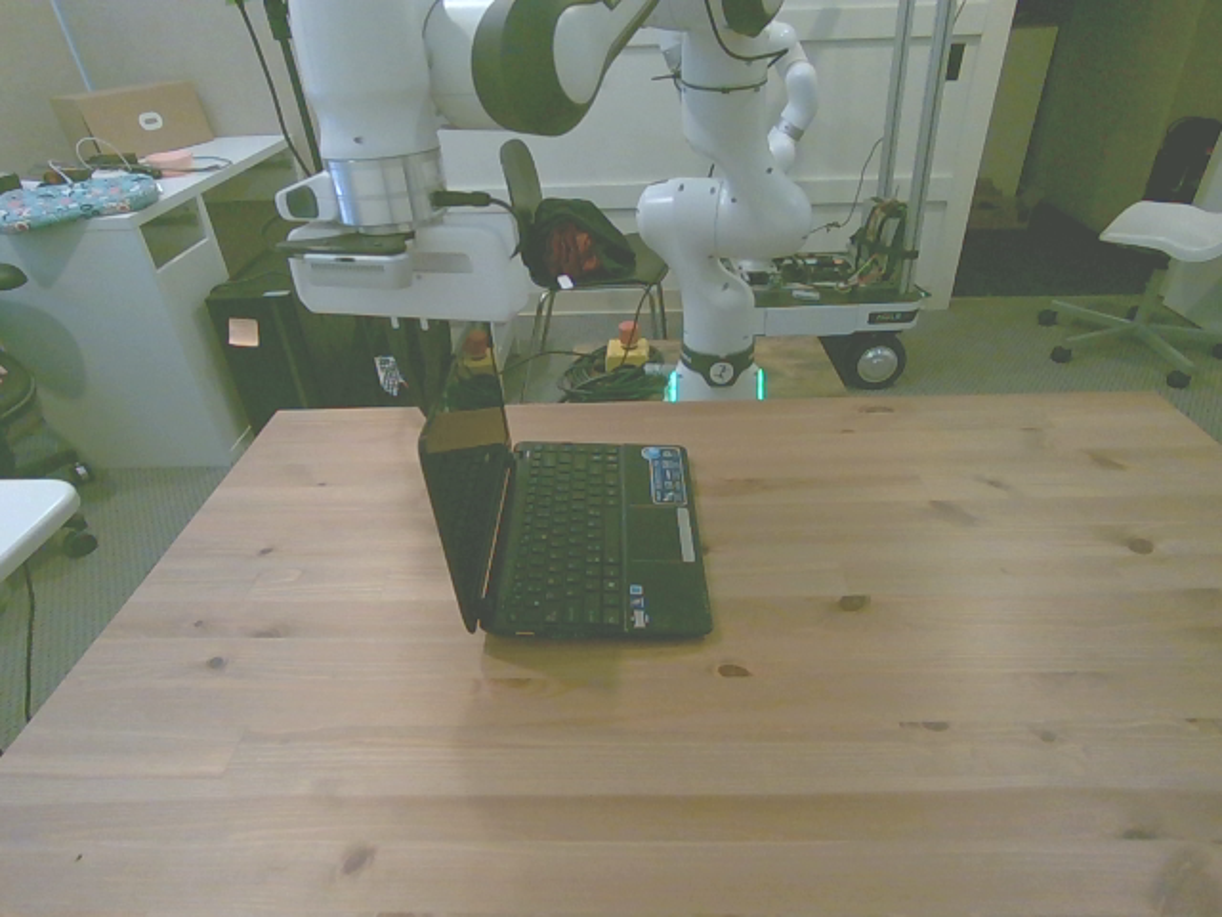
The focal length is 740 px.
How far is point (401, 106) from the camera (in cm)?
51.5
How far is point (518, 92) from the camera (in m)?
0.510
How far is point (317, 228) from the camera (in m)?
0.574
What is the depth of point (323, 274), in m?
0.606
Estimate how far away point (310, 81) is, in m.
0.501
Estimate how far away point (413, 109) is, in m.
0.523
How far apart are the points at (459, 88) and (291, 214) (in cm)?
16.2
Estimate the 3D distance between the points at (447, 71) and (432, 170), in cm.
6.9
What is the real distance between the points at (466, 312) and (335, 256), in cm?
12.0
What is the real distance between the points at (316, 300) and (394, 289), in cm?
8.1
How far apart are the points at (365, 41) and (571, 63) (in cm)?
13.6
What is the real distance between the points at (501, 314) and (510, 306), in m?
0.010
